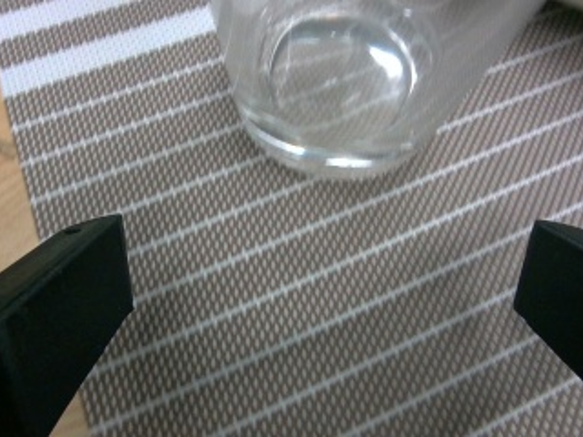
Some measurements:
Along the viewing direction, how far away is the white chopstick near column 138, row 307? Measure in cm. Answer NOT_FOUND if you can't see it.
NOT_FOUND
